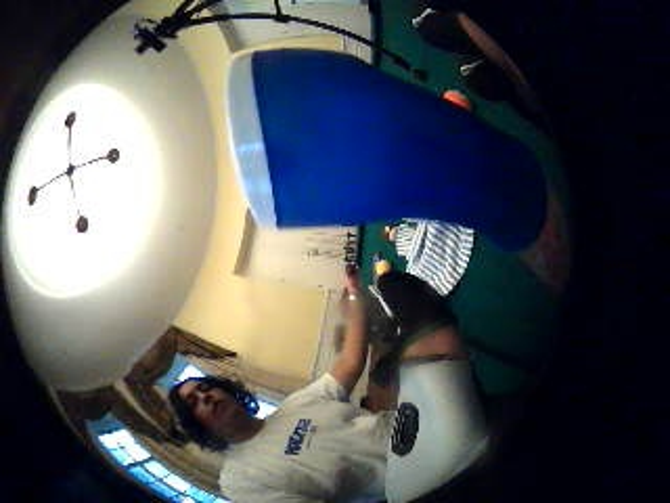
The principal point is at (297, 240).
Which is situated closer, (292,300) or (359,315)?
(359,315)

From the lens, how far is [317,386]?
1.416 feet

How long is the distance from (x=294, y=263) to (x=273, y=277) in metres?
0.495

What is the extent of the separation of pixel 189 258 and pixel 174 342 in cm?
170.5

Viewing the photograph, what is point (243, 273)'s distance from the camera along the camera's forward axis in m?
3.225

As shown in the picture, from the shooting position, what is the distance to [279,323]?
2.397m

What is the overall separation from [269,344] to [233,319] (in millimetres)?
797

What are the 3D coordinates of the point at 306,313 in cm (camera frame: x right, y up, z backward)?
(15.1, -116.5, -245.2)

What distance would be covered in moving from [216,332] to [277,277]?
59.22 inches

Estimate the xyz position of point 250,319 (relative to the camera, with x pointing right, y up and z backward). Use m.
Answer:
(-0.795, -1.341, -2.513)

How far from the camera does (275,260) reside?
3174mm

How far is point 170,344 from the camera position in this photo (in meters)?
1.965

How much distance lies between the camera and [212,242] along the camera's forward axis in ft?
11.799

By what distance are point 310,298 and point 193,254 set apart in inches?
102.88

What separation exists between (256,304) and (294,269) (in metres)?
0.945

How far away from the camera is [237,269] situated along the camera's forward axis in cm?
320.8

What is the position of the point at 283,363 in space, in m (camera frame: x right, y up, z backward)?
(-0.195, -1.775, -1.971)

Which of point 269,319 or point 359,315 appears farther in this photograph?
point 269,319

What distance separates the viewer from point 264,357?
2.060 meters

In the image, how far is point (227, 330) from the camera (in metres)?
2.427
